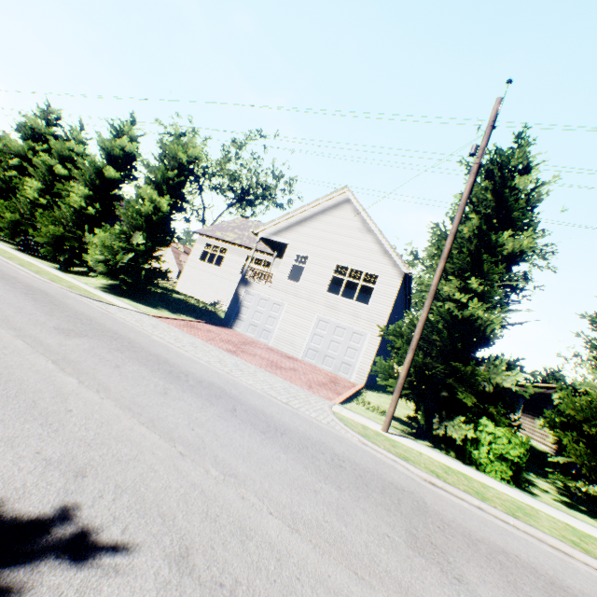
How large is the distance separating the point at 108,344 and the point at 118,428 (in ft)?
13.6

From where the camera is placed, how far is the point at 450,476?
23.4ft

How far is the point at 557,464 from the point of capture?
14891 mm

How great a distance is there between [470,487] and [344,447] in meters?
3.21

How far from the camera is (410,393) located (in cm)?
1123

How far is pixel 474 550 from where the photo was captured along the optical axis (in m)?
4.23

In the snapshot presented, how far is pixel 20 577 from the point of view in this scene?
69.6 inches

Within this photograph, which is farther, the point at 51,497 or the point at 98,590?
the point at 51,497

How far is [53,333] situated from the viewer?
6.38 meters

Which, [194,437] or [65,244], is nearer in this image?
[194,437]

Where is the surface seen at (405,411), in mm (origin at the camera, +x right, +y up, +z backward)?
(5267, -5589, -14719)

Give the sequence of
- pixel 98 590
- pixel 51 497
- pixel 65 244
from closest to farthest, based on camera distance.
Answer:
pixel 98 590
pixel 51 497
pixel 65 244

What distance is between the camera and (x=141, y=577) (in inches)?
80.3

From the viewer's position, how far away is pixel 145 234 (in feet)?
55.4

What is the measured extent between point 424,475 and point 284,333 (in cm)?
1280

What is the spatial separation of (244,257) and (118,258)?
39.0 ft

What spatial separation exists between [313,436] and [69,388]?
4499mm

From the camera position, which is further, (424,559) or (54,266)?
(54,266)

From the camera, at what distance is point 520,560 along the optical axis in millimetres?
4523

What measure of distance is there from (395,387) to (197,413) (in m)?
6.39

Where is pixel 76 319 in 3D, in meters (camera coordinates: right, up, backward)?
(-6.17, -0.58, -8.28)

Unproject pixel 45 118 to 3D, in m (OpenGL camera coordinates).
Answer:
(-21.32, 15.19, -25.12)

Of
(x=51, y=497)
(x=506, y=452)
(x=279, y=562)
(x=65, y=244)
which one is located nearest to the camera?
(x=51, y=497)
